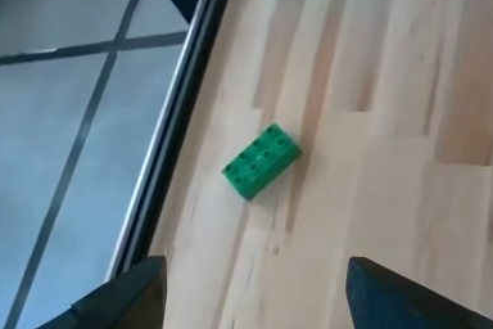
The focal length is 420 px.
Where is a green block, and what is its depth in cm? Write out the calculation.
Pixel: (261, 161)
Edges: (233, 188), (289, 136)
Apparent size = √((289 - 233)² + (188 - 136)²) = 76 px
Real size ≈ 6.5 cm
Distance = focal length × real size / apparent size = 420 × 6.5 / 76 = 35.9 cm
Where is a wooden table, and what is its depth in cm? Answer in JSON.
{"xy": [480, 215], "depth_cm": 28.4}
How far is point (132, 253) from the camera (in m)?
0.397
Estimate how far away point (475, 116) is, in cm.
30.7
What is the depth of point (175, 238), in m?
0.398
